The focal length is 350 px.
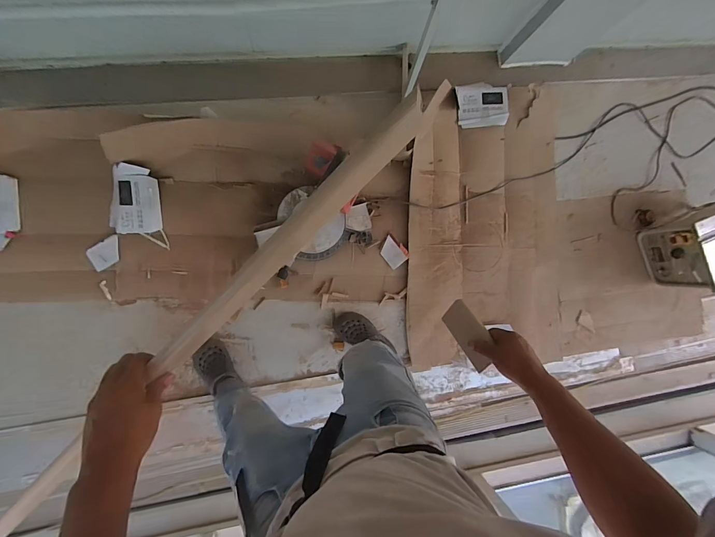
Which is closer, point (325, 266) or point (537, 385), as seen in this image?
point (537, 385)

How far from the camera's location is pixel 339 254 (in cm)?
134.8

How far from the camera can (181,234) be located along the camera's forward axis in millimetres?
1289

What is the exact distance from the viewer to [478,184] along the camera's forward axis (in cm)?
141.6

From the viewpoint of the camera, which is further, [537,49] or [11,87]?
[537,49]

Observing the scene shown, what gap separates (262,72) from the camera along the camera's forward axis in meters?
1.313

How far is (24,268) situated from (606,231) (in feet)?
7.383

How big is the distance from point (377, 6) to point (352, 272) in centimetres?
94.7

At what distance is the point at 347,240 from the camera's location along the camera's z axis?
4.415 feet

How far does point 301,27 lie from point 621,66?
1278mm

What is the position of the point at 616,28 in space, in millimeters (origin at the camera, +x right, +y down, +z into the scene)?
(972, -898, 1313)

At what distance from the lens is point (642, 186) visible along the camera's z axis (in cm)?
149.7

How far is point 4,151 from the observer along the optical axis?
1.122 m

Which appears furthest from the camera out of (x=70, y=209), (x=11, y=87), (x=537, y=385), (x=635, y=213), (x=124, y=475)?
(x=635, y=213)

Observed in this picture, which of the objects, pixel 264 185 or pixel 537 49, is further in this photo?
pixel 537 49

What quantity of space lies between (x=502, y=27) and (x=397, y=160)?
643 mm

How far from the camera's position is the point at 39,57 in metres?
1.073

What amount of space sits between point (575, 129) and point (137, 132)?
168.4 cm

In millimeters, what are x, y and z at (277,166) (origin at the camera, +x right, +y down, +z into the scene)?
(-289, -369, 1271)

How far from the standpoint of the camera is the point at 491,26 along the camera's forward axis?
52.26 inches

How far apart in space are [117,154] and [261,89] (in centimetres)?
55.8

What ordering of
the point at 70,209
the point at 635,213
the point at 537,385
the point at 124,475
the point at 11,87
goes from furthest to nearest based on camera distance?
the point at 635,213, the point at 70,209, the point at 11,87, the point at 537,385, the point at 124,475

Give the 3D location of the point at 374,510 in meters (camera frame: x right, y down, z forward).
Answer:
(0.016, 0.235, 0.340)
